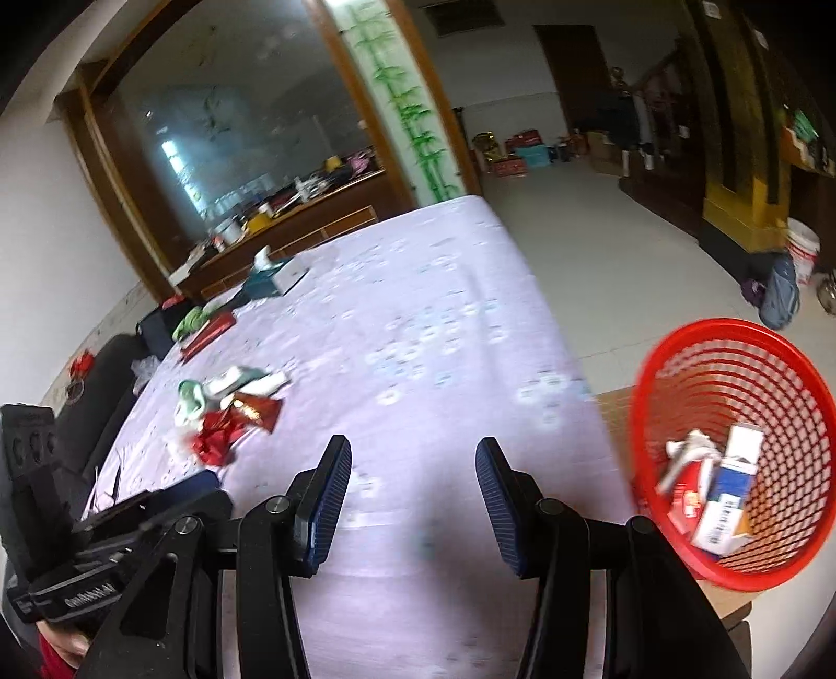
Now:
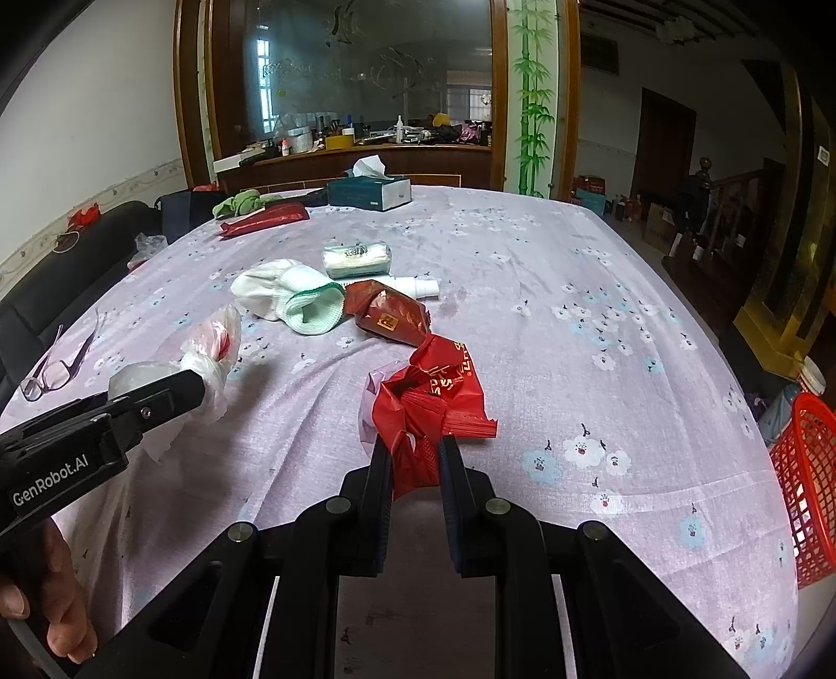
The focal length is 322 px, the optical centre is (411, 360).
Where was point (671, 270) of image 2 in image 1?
[630, 190]
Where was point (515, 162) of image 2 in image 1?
[416, 167]
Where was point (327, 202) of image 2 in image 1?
[249, 299]
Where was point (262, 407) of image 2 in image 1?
hidden
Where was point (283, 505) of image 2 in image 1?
hidden
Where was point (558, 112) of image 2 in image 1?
[431, 103]
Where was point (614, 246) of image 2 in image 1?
[472, 237]
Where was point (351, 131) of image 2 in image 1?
[266, 206]
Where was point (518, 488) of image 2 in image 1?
hidden
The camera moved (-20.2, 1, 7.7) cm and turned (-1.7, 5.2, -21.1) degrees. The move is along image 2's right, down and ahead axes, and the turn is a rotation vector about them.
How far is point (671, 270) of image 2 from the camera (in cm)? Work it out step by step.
Same point in image 1: (630, 190)
Lens distortion: too large to triangulate
Estimated depth ≈ 215.2 cm
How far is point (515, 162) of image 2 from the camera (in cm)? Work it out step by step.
Same point in image 1: (416, 167)
Lens distortion: too large to triangulate
Estimated depth ≈ 102.5 cm
